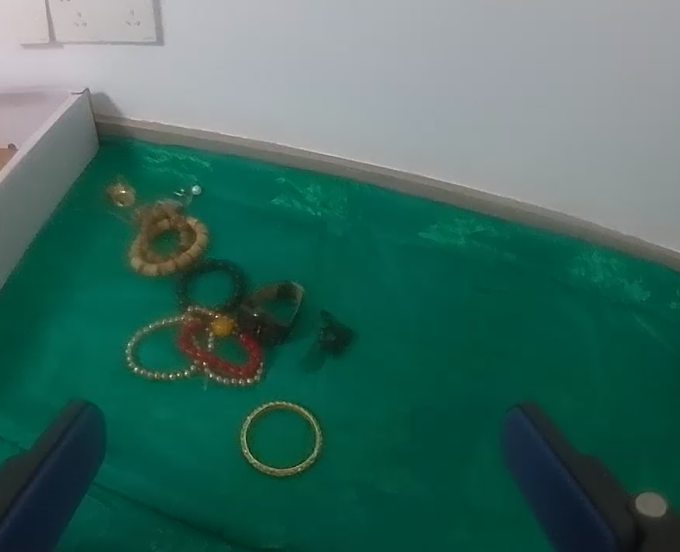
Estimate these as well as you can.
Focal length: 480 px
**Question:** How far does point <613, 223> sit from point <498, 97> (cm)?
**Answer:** 23.7 centimetres

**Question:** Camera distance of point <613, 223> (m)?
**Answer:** 0.559 metres

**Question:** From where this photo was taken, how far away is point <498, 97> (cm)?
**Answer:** 48.4 centimetres

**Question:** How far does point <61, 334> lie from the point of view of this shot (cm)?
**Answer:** 41.3 centimetres

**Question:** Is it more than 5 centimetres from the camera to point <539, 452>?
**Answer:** Yes

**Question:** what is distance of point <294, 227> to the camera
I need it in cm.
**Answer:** 54.9 centimetres

